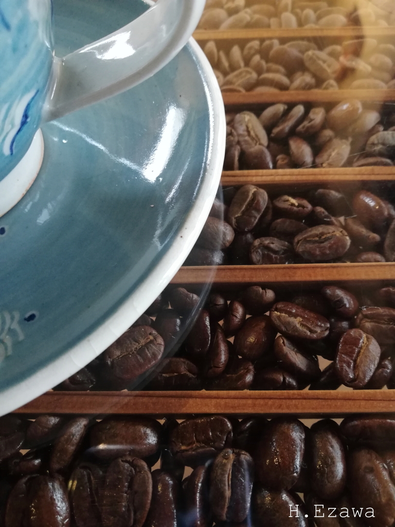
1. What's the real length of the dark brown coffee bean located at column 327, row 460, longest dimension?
1.2 cm
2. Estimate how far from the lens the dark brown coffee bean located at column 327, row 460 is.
9.9 cm
